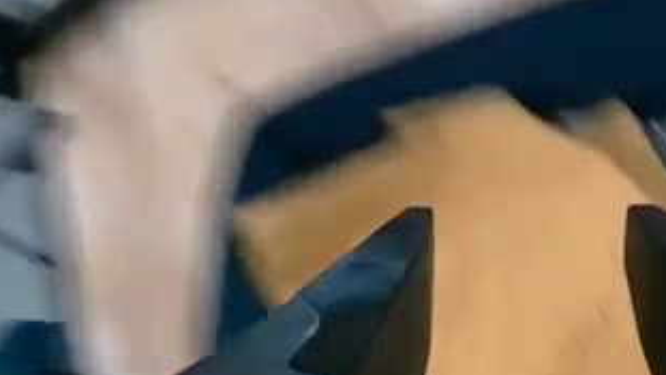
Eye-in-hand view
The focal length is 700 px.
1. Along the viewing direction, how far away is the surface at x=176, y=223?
about 54.5cm
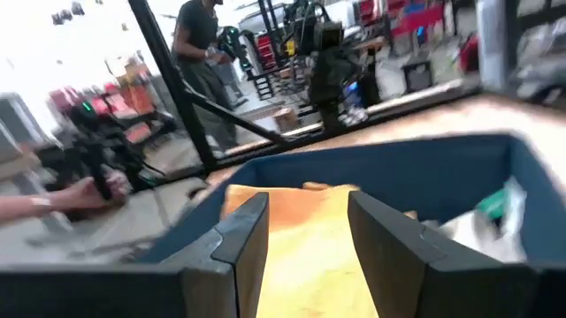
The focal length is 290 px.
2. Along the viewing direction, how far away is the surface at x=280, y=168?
about 35.3cm
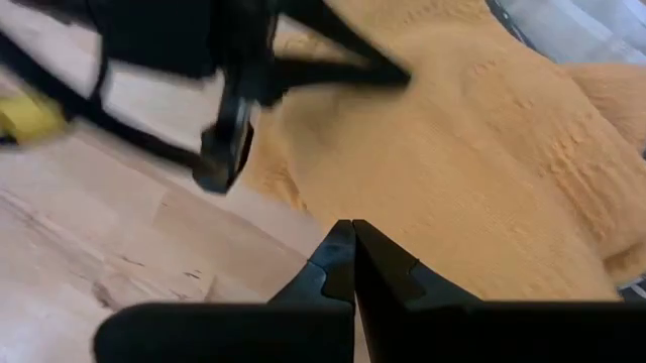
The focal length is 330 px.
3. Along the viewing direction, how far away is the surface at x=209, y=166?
about 17.3cm
